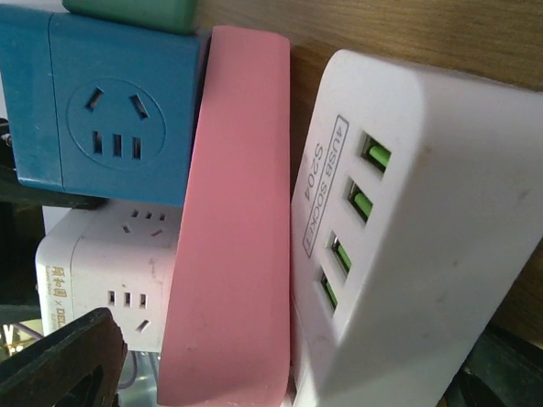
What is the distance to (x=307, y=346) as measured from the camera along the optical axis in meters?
0.08

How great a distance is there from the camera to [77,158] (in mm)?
121

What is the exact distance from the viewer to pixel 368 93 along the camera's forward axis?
0.06 metres

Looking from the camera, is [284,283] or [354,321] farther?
[284,283]

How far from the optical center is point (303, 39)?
14.3cm

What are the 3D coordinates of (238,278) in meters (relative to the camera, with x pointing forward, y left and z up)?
(0.091, 0.008, -0.019)

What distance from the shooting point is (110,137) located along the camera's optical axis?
4.65 inches

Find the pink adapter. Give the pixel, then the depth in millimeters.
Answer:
[230, 220], 98 millimeters

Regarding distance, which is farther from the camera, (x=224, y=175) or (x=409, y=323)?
(x=224, y=175)

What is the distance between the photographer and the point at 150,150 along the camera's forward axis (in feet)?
0.40

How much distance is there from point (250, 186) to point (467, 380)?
7.3cm

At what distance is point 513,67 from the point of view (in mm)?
77

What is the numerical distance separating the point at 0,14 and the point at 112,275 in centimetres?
9.5

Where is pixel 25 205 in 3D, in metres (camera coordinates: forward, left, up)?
(0.217, 0.149, -0.001)

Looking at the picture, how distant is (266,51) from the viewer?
0.13 metres

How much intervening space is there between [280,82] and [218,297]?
3.06 inches

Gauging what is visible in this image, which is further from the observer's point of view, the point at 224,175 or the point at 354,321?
the point at 224,175
